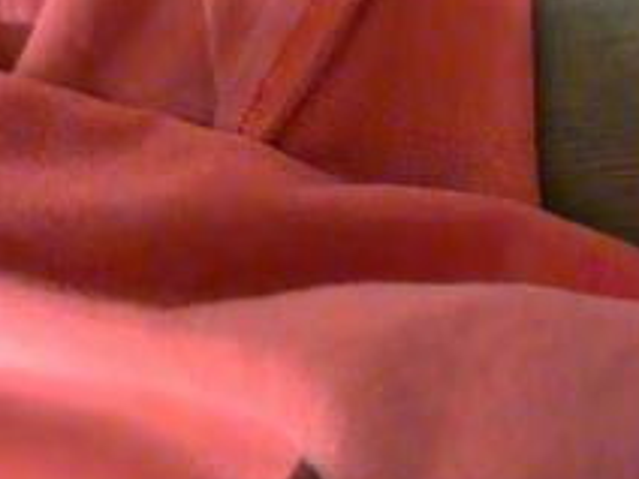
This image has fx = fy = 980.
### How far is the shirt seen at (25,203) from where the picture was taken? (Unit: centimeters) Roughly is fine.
22 centimeters.

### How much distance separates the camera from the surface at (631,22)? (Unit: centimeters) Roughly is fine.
19 centimeters.

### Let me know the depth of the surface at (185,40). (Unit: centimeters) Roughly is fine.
22 centimeters.

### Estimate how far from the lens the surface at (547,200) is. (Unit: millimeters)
207 millimeters.

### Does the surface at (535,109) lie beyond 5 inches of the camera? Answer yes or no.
Yes.

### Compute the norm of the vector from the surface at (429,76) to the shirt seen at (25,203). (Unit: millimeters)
94 millimeters.

